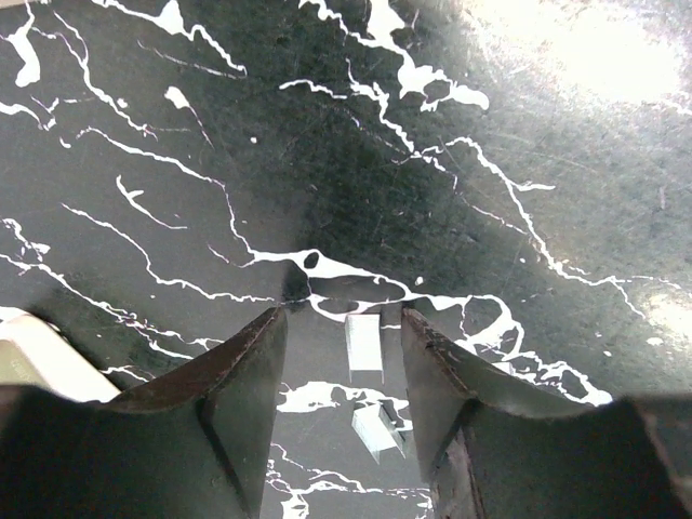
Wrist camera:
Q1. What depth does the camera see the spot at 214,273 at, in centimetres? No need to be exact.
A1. 15 cm

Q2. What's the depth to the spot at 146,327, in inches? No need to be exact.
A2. 7 in

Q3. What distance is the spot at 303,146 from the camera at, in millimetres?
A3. 129 mm

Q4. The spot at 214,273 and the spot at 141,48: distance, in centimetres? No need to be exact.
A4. 7 cm

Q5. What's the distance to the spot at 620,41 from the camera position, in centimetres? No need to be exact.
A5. 11 cm

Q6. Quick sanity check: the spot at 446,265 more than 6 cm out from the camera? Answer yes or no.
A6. yes

